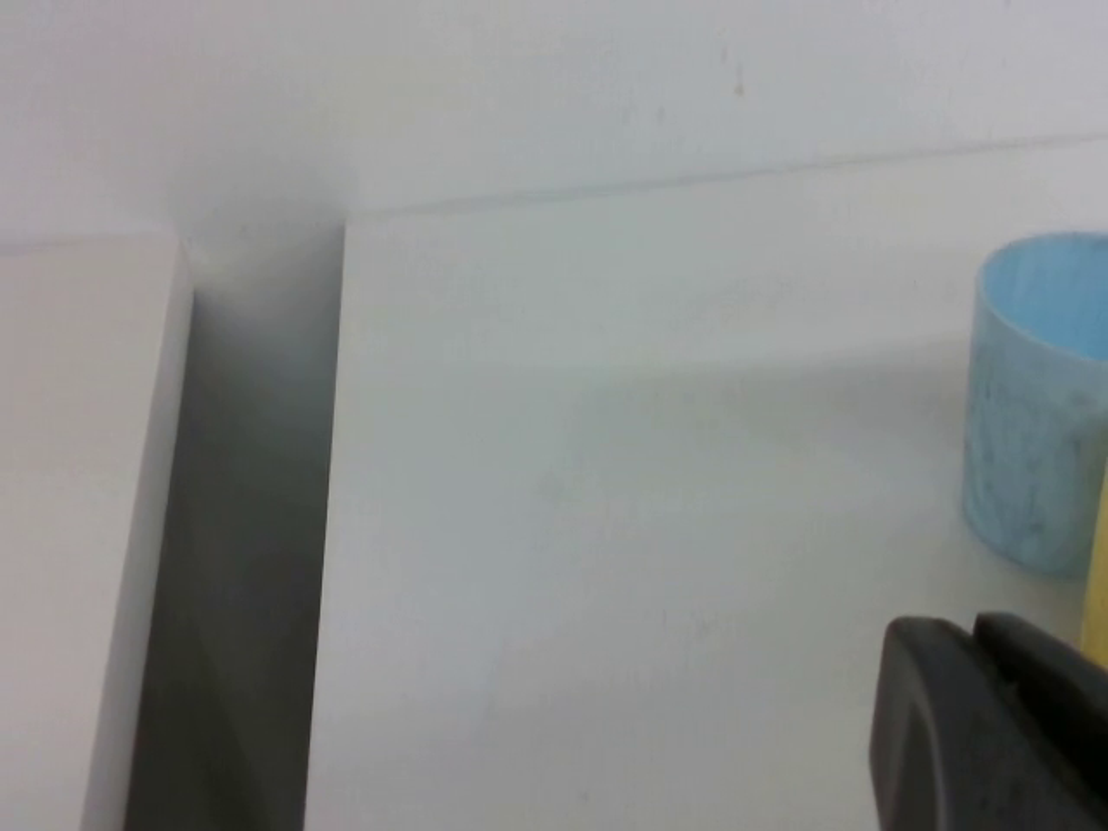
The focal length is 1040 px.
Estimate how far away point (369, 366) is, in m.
0.47
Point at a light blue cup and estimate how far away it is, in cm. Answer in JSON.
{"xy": [1048, 400], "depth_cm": 30.0}
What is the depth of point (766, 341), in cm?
46.4
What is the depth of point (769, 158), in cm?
59.2
